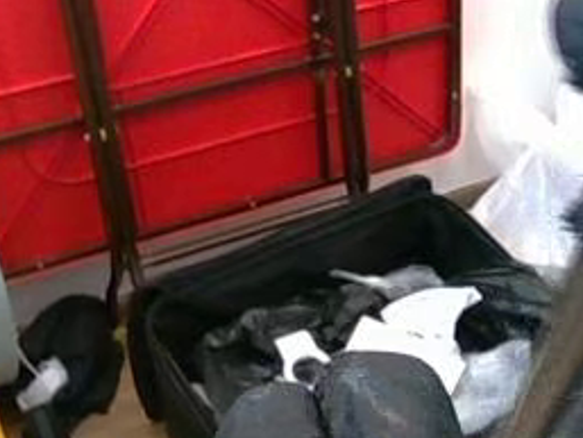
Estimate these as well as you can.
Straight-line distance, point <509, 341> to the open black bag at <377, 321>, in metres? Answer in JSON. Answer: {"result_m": 0.16}
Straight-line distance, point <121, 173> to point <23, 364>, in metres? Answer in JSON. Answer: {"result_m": 0.31}
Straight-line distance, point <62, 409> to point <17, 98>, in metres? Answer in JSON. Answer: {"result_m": 0.43}
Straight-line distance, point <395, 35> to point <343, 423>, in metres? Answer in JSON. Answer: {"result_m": 1.34}
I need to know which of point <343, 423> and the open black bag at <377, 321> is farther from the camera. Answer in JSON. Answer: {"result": "open black bag at <377, 321>"}
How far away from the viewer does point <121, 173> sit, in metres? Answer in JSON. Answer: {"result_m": 1.25}
